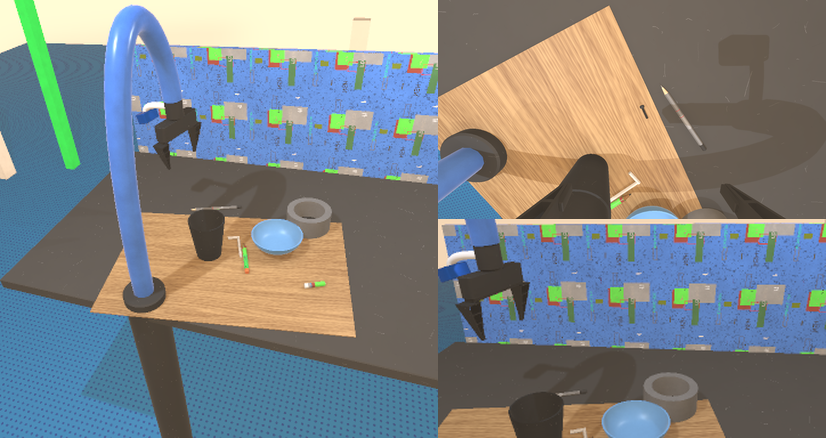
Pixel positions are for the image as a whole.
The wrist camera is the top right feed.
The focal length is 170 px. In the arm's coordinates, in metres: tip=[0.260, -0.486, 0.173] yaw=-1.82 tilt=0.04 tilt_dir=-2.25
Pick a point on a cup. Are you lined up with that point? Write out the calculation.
Cup: at (591, 183)
Going straight down, the gripper lands at: (632, 105)
Gap right in the picture ~ -0.056 m
Gap up in the picture ~ -0.081 m
Picture right, in the arm's axes = (cos(yaw), sin(yaw)) = (cos(-1.82), sin(-1.82)) = (-0.247, -0.969)
Picture up, in the arm's axes = (-sin(yaw), cos(yaw)) = (0.969, -0.247)
Move = gap right * picture right + gap up * picture up = -0.056 * (-0.247, -0.969) + (-0.081) * (0.969, -0.247) = (-0.065, 0.074) m
Target = tip + move = (0.260, -0.486) + (-0.065, 0.074) = (0.195, -0.412) m
Distance to move = sqrt((-0.065)**2 + 0.074**2) = 0.098 m
Lined up (within 0.02 m)? 0.098 >= 0.02, so no
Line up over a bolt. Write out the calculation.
Bolt: at (644, 111)
Going straight down, the gripper lands at: (632, 105)
Gap right in the picture ~ 0.018 m
Gap up in the picture ~ -0.009 m
Picture right, in the arm's axes = (cos(yaw), sin(yaw)) = (cos(-1.82), sin(-1.82)) = (-0.247, -0.969)
Picture up, in the arm's axes = (-sin(yaw), cos(yaw)) = (0.969, -0.247)
Move = gap right * picture right + gap up * picture up = 0.018 * (-0.247, -0.969) + (-0.009) * (0.969, -0.247) = (-0.013, -0.015) m
Target = tip + move = (0.260, -0.486) + (-0.013, -0.015) = (0.247, -0.501) m
Distance to move = sqrt((-0.013)**2 + (-0.015)**2) = 0.01985 m
Lined up to begin with (within 0.02 m)? 0.01985 < 0.02, so yes
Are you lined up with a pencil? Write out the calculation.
Pencil: at (683, 119)
Going straight down, the gripper lands at: (632, 105)
Gap right in the picture ~ 0.083 m
Gap up in the picture ~ -0.023 m
Picture right, in the arm's axes = (cos(yaw), sin(yaw)) = (cos(-1.82), sin(-1.82)) = (-0.247, -0.969)
Picture up, in the arm's axes = (-sin(yaw), cos(yaw)) = (0.969, -0.247)
Move = gap right * picture right + gap up * picture up = 0.083 * (-0.247, -0.969) + (-0.023) * (0.969, -0.247) = (-0.043, -0.075) m
Target = tip + move = (0.260, -0.486) + (-0.043, -0.075) = (0.217, -0.561) m
Distance to move = sqrt((-0.043)**2 + (-0.075)**2) = 0.086 m
Lined up (within 0.02 m)? 0.086 >= 0.02, so no
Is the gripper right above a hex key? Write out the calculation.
Hex key: at (627, 187)
Going straight down, the gripper lands at: (632, 105)
Gap right in the picture ~ -0.007 m
Gap up in the picture ~ -0.158 m
Picture right, in the arm's axes = (cos(yaw), sin(yaw)) = (cos(-1.82), sin(-1.82)) = (-0.247, -0.969)
Picture up, in the arm's axes = (-sin(yaw), cos(yaw)) = (0.969, -0.247)
Move = gap right * picture right + gap up * picture up = -0.007 * (-0.247, -0.969) + (-0.158) * (0.969, -0.247) = (-0.151, 0.046) m
Target = tip + move = (0.260, -0.486) + (-0.151, 0.046) = (0.109, -0.440) m
Distance to move = sqrt((-0.151)**2 + 0.046**2) = 0.158 m
Lined up (within 0.02 m)? 0.158 >= 0.02, so no
